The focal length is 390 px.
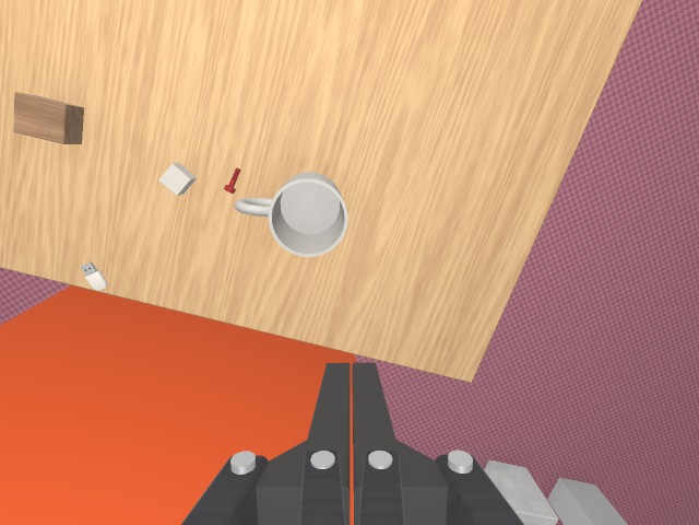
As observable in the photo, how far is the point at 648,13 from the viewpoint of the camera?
115.6 centimetres

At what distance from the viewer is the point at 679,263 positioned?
1.400 meters

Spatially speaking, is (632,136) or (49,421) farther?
(632,136)

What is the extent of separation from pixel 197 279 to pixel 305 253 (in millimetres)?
162

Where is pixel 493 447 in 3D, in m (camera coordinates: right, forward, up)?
(0.578, 1.573, -0.746)

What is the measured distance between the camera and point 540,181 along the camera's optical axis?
44.8 cm

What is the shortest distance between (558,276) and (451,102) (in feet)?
3.839

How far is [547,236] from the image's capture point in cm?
133.3

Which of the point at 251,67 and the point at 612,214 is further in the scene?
the point at 612,214

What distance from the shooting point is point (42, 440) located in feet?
2.090

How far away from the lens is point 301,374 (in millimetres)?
1047

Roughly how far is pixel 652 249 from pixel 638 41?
68.3 centimetres

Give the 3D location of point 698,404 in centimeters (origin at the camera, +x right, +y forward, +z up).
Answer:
(142.0, 159.0, -57.6)

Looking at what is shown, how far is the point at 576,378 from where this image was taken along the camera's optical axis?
4.950 ft

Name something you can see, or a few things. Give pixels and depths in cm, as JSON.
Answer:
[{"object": "bolt", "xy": [233, 182], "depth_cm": 41.4}, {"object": "USB stick", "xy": [94, 277], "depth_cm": 43.3}, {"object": "mug", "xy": [303, 214], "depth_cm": 43.4}, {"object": "cube", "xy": [177, 178], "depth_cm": 39.5}, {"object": "block", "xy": [48, 119], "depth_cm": 36.3}]

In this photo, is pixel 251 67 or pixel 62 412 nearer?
pixel 251 67

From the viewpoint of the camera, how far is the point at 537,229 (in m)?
0.464

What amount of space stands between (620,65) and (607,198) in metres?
0.407
